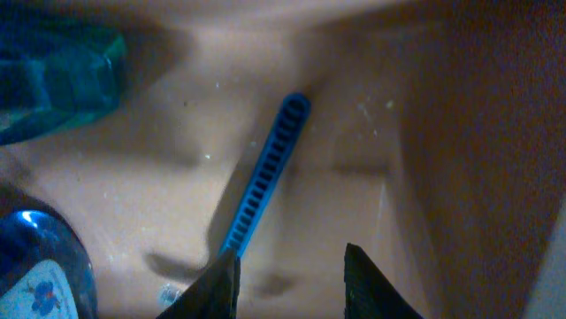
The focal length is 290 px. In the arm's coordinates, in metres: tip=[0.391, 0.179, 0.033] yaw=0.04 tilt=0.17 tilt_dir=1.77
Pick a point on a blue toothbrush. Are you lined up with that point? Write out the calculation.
Blue toothbrush: at (294, 112)
Where the gripper would land: (283, 211)
Error right in the picture ≈ 0.004 m
Error up in the picture ≈ 0.046 m
Picture right, in the arm's axes = (cos(yaw), sin(yaw)) = (cos(0.04), sin(0.04)) = (0.999, 0.040)
Picture up, in the arm's axes = (-sin(yaw), cos(yaw)) = (-0.040, 0.999)
Move = error right × picture right + error up × picture up = 0.004 × (0.999, 0.040) + 0.046 × (-0.040, 0.999) = (0.002, 0.046) m
Target = tip + move = (0.391, 0.179) + (0.002, 0.046) = (0.393, 0.225) m
Distance to move = √(0.002² + 0.046²) = 0.046 m
Lined up (within 0.02 m)? 0.046 ≥ 0.02, so no
